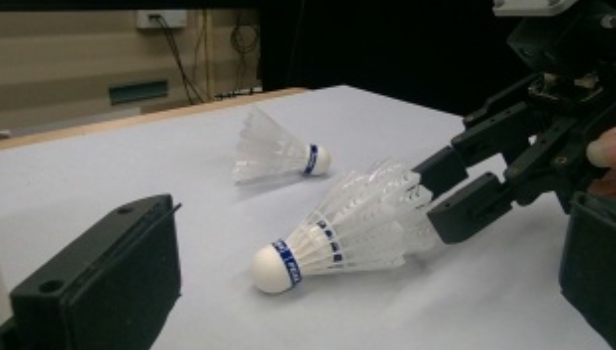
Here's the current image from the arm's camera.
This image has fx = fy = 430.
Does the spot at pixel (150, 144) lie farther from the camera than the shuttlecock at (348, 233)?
Yep
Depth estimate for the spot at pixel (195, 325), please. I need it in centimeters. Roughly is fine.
I'd estimate 21 cm.
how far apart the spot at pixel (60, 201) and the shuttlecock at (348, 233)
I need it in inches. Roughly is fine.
Around 9 in.
